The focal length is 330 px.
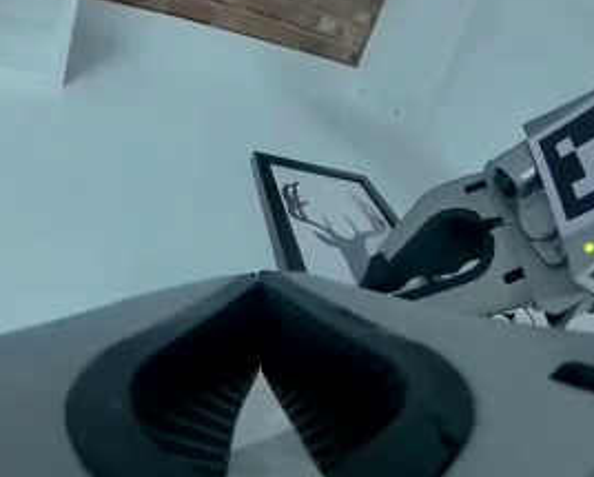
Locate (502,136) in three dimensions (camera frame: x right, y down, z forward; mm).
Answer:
(460, -193, 673)

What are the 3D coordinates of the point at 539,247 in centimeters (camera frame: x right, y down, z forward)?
(13.2, 1.4, 17.3)

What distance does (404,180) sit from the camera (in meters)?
0.511

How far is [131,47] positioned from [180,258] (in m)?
0.485

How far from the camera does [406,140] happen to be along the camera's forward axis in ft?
2.287

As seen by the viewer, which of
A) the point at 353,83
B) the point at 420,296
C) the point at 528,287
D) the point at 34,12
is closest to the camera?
the point at 528,287

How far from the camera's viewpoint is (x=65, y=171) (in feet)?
0.776

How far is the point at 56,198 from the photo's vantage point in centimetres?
21.5

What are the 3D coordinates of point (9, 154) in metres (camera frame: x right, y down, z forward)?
(-0.234, -0.050, 0.215)

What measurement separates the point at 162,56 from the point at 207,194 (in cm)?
40.4

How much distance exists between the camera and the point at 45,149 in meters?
0.241

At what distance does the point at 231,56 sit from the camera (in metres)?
0.605

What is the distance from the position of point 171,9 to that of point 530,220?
704 millimetres

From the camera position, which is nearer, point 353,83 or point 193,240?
point 193,240

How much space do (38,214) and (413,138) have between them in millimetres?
730

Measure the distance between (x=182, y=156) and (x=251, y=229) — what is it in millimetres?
113

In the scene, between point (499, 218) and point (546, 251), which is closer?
point (546, 251)

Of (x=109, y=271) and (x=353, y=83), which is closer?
(x=109, y=271)

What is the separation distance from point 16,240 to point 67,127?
0.153 meters

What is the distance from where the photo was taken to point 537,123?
0.170m

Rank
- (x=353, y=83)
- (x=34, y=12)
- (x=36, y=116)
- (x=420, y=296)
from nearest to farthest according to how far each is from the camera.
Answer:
1. (x=420, y=296)
2. (x=36, y=116)
3. (x=34, y=12)
4. (x=353, y=83)

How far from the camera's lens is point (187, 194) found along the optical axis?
28.8cm

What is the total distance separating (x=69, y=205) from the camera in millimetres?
218
